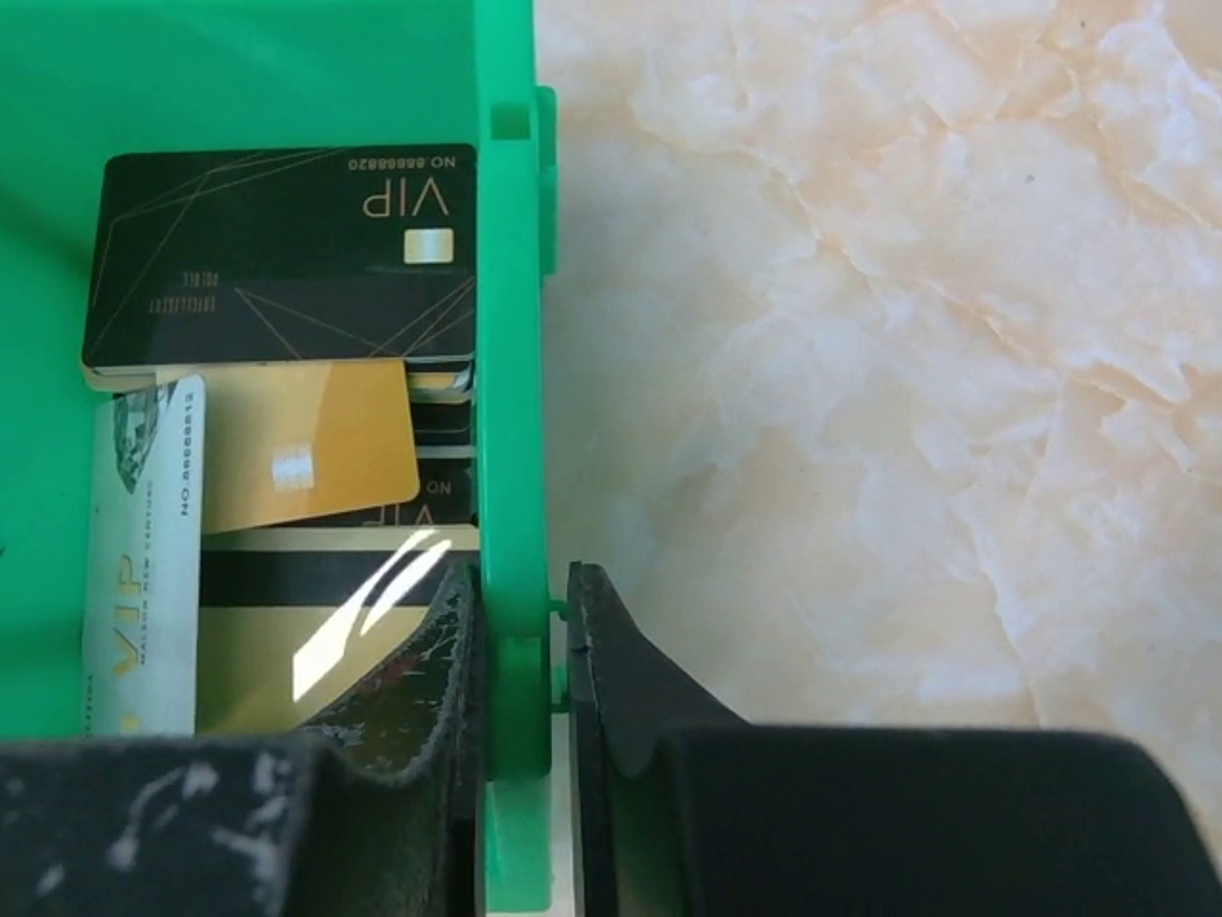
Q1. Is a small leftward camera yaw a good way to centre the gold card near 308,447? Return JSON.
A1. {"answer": "yes"}

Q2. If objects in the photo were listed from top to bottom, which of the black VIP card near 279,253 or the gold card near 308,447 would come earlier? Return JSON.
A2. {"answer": "the black VIP card"}

